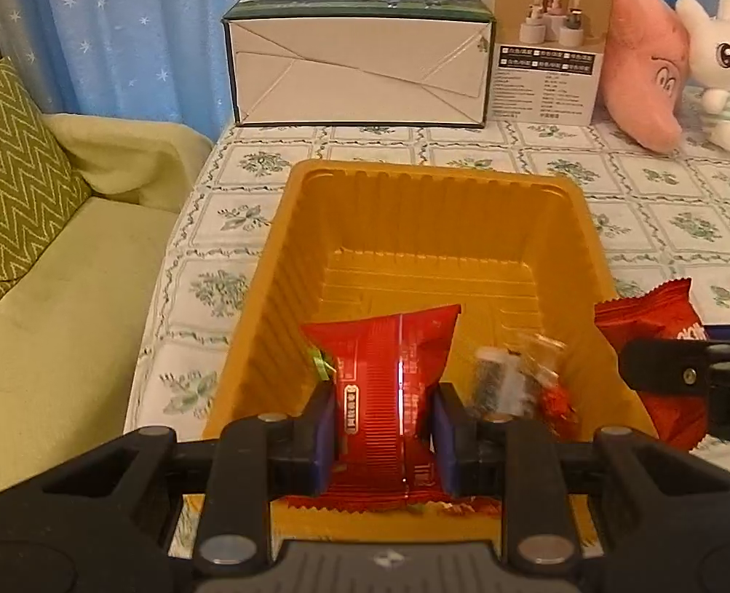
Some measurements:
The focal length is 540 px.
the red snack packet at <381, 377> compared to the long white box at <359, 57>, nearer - the red snack packet
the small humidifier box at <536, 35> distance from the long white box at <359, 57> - 19.0 cm
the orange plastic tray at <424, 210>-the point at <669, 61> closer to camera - the orange plastic tray at <424, 210>
